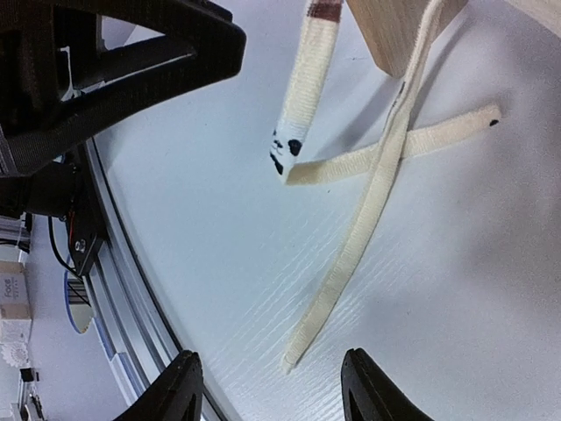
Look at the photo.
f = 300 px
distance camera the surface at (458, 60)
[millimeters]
About 118 millimeters
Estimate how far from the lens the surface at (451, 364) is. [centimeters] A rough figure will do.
About 10 centimeters
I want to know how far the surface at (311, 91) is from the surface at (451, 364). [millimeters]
About 122 millimeters
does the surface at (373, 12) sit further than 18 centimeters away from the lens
Nope
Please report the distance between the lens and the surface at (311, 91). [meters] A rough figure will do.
About 0.08 meters
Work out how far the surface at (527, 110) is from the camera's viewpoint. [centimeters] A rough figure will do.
About 10 centimeters
